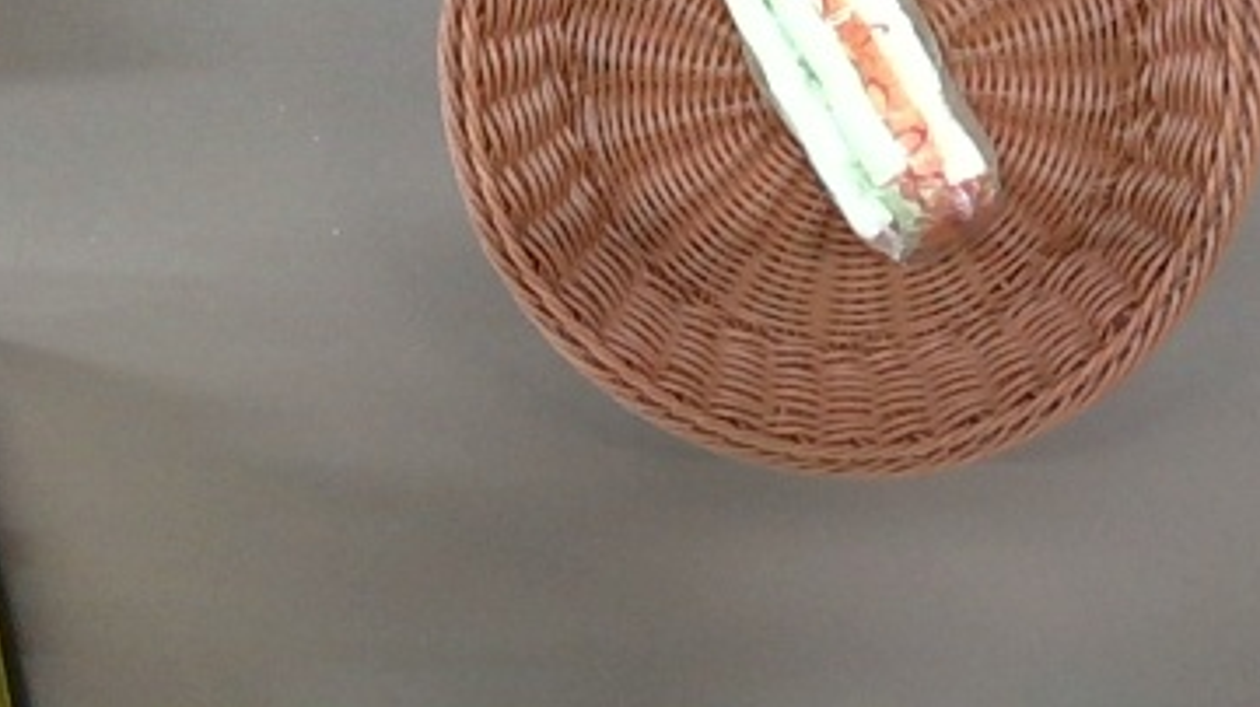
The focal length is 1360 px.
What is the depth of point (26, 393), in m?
0.592
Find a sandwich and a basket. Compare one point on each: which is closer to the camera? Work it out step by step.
Sandwich: pixel (848, 57), depth: about 43.3 cm
Basket: pixel (582, 204), depth: about 53.2 cm
Compare the depths: 43.3 < 53.2
Closer: sandwich
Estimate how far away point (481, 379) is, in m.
0.580
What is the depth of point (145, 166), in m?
0.556
